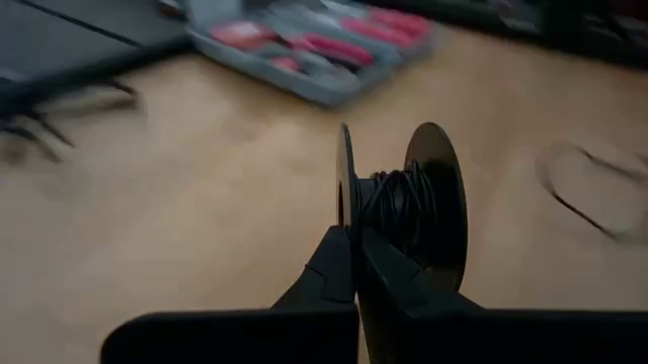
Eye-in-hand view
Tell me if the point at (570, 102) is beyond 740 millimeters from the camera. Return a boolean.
False
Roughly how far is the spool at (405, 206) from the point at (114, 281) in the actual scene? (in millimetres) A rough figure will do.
145 millimeters.
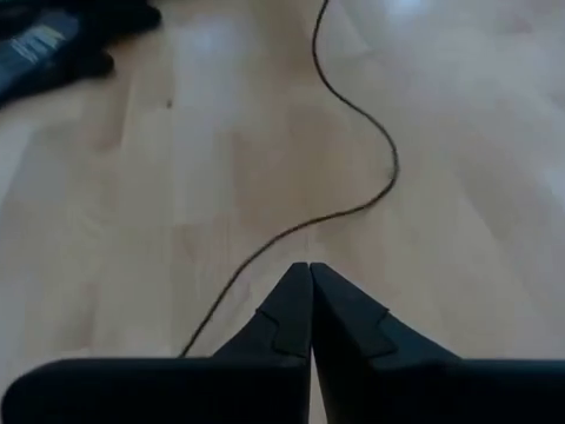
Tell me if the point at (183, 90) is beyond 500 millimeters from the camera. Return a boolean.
False
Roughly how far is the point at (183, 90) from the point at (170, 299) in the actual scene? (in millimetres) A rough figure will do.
199 millimeters.
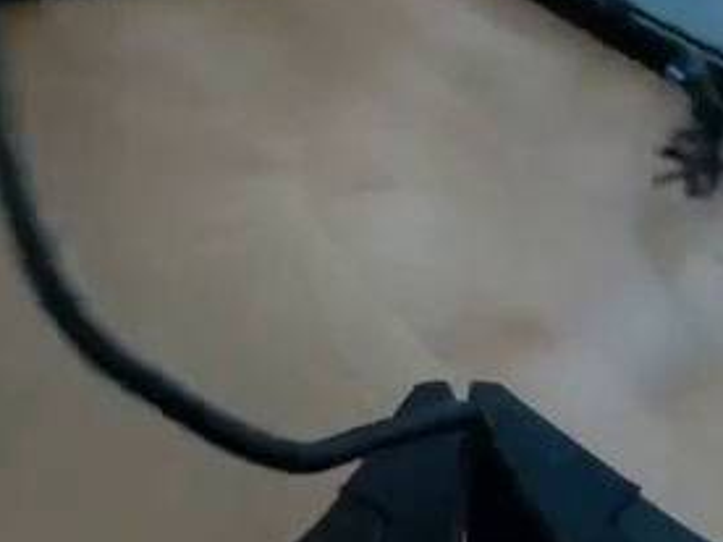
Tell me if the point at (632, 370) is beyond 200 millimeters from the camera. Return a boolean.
True
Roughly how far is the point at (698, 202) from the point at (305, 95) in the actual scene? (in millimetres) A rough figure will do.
177 millimeters.
